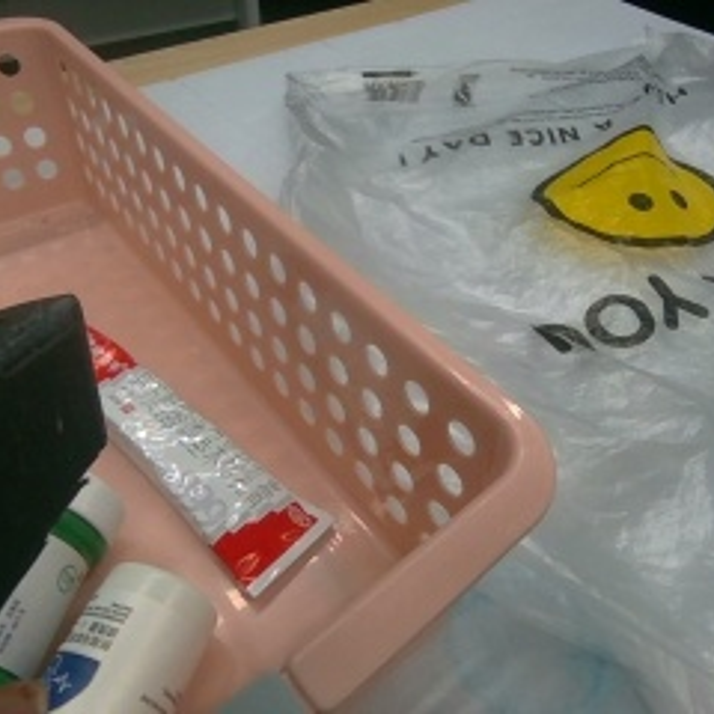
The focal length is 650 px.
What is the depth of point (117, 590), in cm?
15.6
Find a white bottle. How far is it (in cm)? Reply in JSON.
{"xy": [129, 653], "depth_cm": 14.4}
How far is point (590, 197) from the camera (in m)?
0.339
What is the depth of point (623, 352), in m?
0.264
